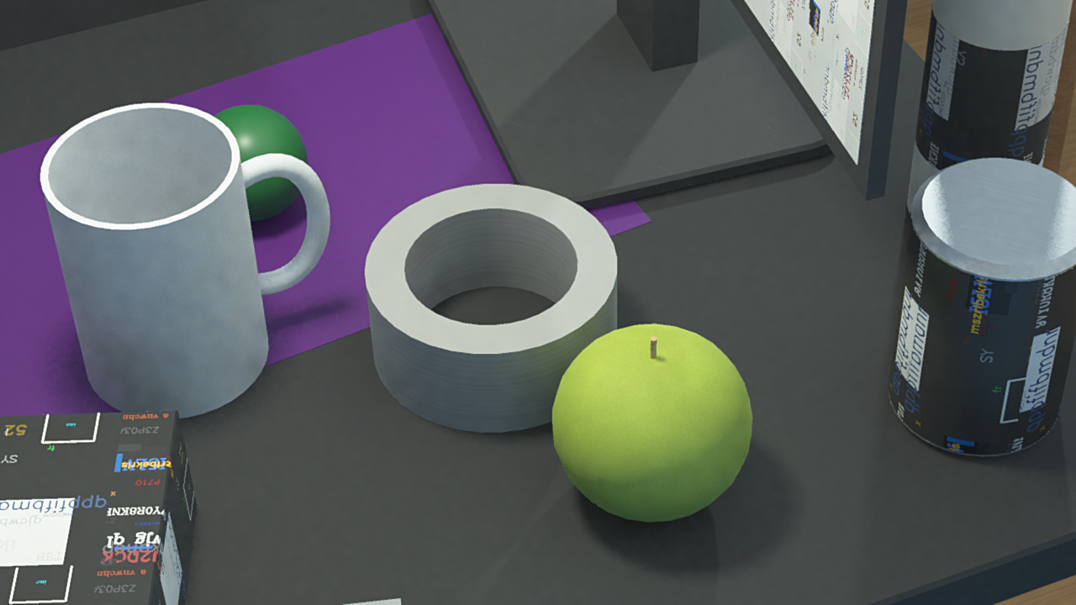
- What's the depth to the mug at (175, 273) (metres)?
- 0.872 m
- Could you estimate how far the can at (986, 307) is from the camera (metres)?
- 0.838 m
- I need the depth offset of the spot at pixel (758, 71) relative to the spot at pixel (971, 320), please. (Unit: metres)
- 0.239 m
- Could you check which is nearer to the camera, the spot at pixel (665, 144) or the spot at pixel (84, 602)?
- the spot at pixel (84, 602)
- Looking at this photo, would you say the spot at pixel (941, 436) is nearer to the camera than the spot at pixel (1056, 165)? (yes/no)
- yes
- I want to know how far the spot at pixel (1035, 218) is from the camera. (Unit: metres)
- 0.846 m
